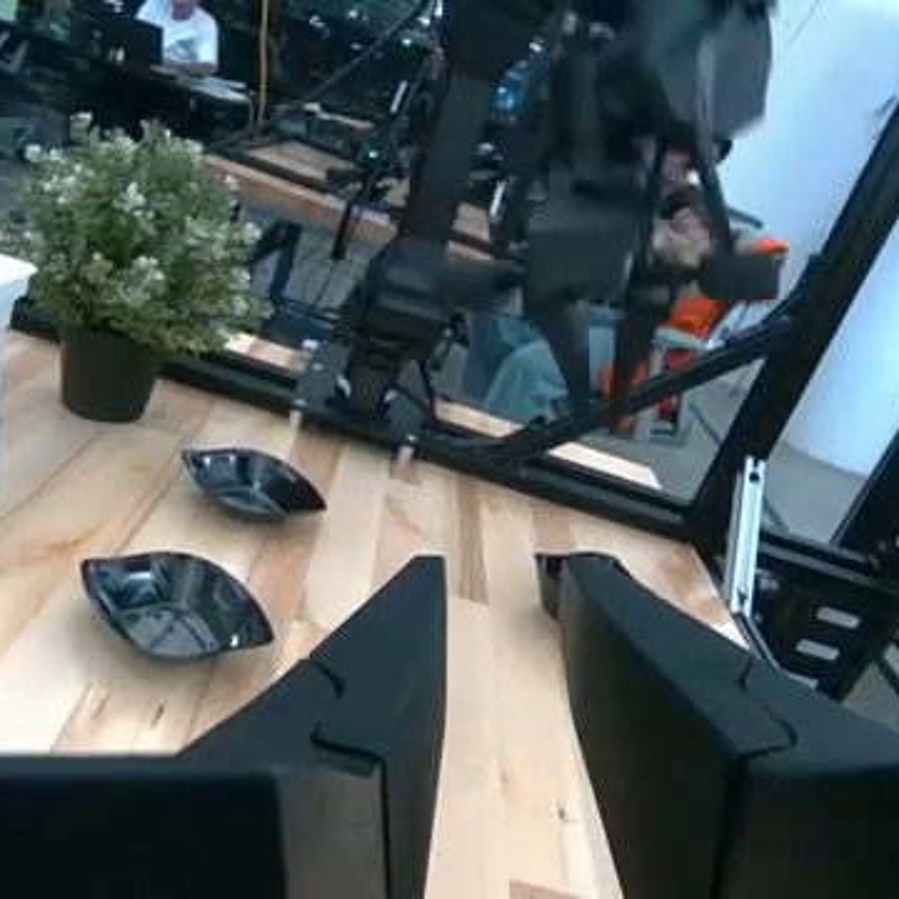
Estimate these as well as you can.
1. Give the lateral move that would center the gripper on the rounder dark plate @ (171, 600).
Left by 16cm
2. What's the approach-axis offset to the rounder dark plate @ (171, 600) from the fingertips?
Roughly 30cm
